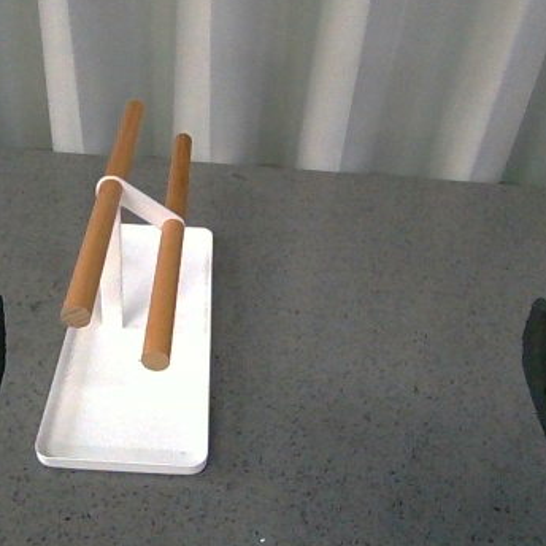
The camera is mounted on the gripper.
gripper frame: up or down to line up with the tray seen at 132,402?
Down.
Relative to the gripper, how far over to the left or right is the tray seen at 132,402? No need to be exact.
2 inches left.
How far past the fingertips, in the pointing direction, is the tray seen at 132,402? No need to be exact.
9 inches.
